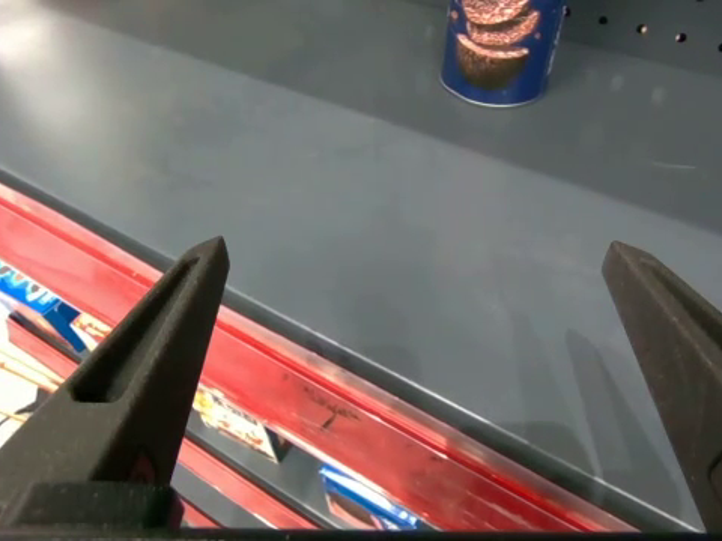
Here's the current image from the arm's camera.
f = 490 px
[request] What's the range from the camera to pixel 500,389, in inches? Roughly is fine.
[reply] 8 in.
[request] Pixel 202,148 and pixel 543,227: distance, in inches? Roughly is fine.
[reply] 8 in.
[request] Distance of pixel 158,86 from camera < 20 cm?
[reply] Nope.
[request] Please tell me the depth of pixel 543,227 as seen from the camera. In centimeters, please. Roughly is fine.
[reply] 25 cm.
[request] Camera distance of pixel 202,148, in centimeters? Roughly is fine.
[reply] 30 cm.
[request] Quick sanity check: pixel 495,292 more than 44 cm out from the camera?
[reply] Nope.
